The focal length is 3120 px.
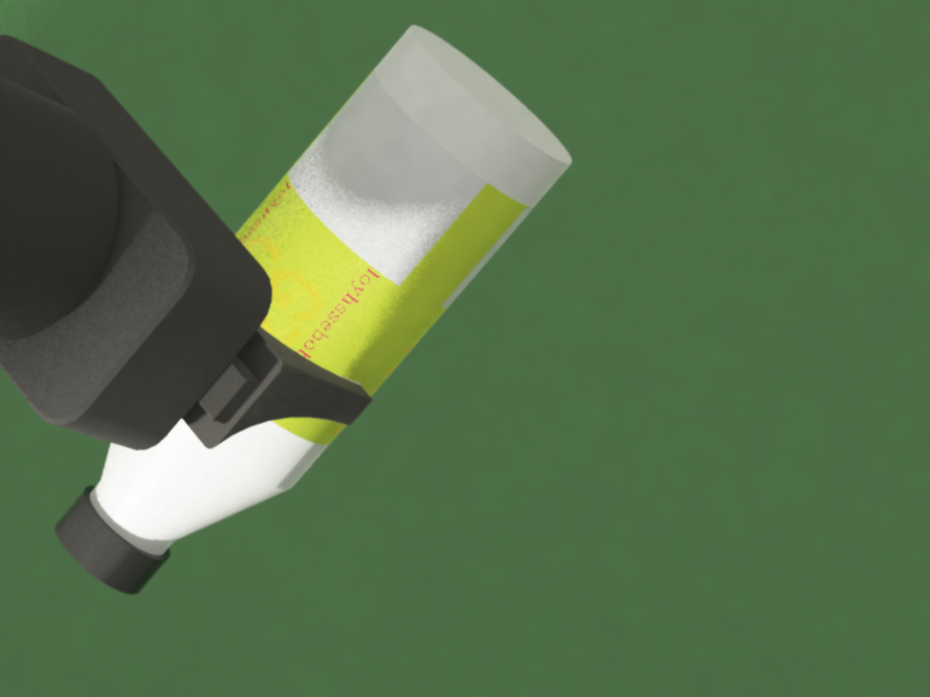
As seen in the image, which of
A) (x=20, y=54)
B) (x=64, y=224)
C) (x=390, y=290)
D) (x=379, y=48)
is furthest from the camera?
(x=379, y=48)

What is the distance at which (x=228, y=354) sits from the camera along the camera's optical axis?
0.748 metres

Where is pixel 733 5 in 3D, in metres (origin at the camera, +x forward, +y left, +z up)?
(2.011, -0.173, 0.221)

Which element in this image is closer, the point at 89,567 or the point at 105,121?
the point at 105,121

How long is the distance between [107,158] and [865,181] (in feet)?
4.219

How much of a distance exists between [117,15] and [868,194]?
0.505m

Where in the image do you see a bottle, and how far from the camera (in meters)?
[339, 285], 0.813 meters

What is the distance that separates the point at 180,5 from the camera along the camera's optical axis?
6.727 feet

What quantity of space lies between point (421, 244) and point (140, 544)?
0.117 m

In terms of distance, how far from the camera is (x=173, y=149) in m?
2.026

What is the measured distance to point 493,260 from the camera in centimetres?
198.6

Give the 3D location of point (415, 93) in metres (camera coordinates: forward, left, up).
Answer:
(0.807, 0.013, 0.066)

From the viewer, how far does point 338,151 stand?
816 millimetres

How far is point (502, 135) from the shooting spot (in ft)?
2.637

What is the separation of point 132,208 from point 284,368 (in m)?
0.056

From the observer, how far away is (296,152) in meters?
2.017

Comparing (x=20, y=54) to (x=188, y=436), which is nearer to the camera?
(x=20, y=54)

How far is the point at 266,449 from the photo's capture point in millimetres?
828
